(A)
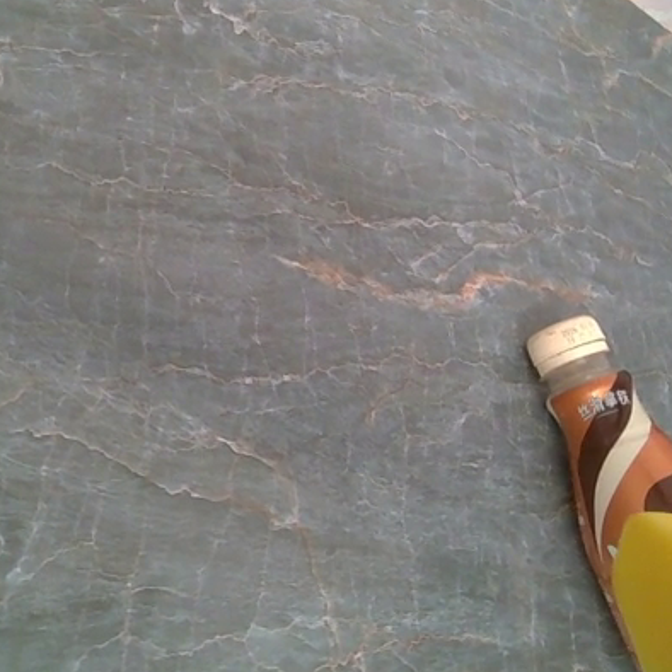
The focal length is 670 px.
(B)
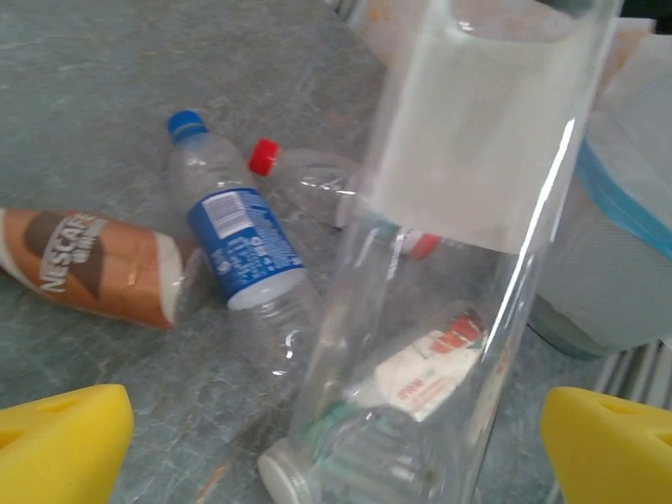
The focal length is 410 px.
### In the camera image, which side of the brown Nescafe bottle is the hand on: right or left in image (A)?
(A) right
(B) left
(B) left

